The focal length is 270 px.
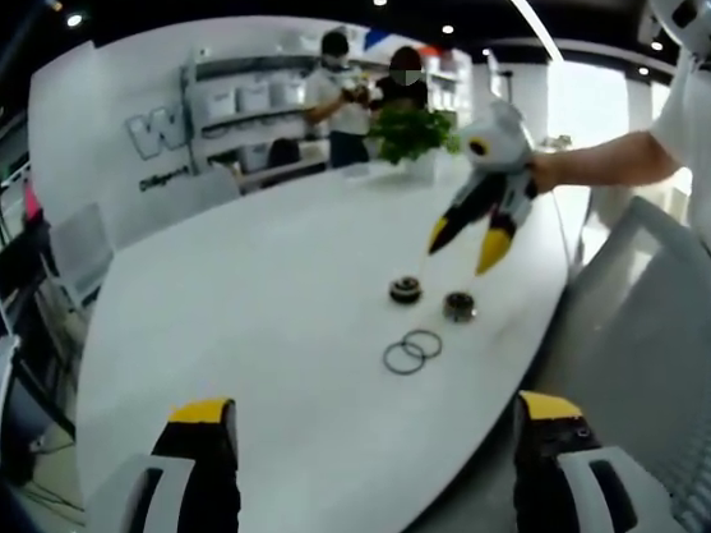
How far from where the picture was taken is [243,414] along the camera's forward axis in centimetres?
22.2

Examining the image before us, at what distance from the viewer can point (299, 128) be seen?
270.8cm

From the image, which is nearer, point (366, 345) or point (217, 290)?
point (366, 345)

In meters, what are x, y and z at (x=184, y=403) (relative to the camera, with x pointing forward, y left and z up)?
(0.230, 0.193, -0.149)

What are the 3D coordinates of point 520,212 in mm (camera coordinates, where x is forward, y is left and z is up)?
(244, -172, 58)

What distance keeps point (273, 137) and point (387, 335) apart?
2.831 meters

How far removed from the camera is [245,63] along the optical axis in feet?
5.698

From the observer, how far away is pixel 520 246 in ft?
1.504

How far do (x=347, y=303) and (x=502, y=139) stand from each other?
28.0cm

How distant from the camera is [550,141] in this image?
3078 millimetres

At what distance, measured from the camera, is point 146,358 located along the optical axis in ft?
0.955

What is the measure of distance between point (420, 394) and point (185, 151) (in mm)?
2706

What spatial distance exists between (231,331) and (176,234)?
2.209 ft

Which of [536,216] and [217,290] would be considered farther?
[536,216]

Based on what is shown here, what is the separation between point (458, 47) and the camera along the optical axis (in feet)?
11.252

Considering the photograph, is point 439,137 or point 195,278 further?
point 439,137

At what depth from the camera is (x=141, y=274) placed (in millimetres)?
547

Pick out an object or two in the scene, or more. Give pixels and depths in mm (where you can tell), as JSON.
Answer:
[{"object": "metal wheels", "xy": [460, 306], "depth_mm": 302}, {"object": "rubber rings", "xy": [411, 350]}]
